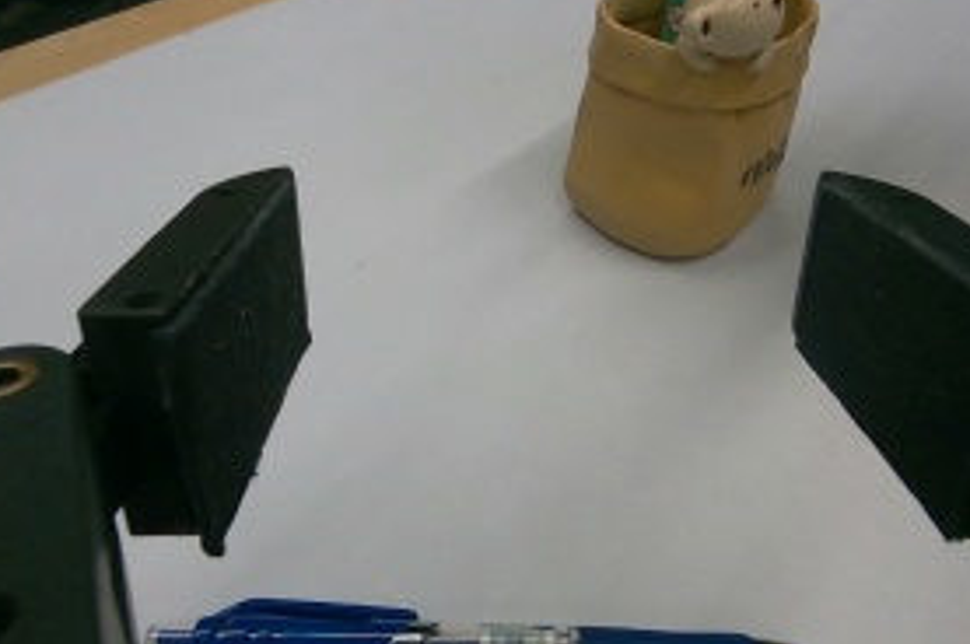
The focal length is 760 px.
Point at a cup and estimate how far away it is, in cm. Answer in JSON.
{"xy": [681, 138], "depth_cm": 24.1}
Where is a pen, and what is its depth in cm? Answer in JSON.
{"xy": [271, 635], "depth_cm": 16.6}
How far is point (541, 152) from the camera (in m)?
0.322
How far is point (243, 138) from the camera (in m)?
0.332
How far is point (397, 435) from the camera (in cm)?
21.7
